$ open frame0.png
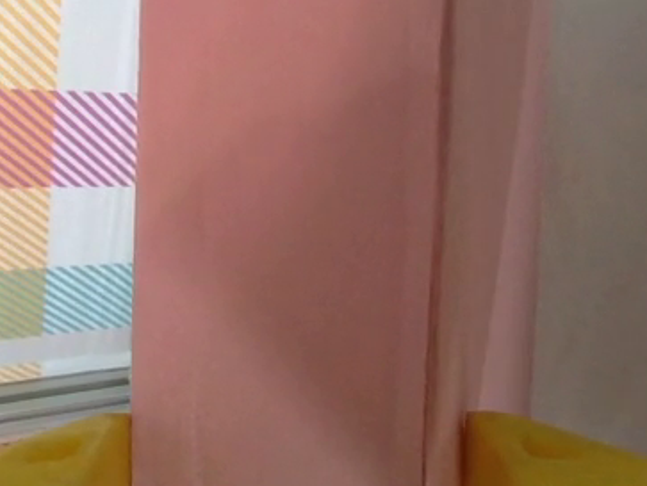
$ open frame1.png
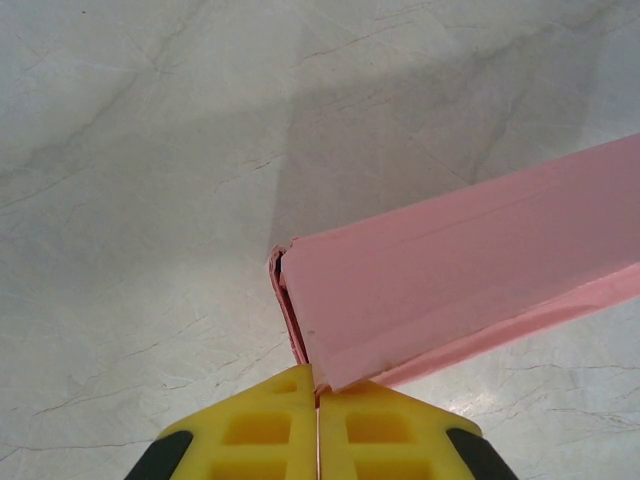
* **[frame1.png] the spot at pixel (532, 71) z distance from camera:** 8.8 in
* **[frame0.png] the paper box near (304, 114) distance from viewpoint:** 2.8 in
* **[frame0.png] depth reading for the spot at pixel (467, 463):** 3.7 in
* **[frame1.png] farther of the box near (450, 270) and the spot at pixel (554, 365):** The spot at pixel (554, 365)
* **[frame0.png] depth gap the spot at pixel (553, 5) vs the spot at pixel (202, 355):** 4.0 in
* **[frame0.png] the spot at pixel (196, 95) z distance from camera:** 2.9 in
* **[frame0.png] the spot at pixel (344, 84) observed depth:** 2.8 in
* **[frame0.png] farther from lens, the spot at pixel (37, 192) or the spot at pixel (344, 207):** The spot at pixel (37, 192)
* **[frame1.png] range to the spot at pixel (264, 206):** 7.8 in
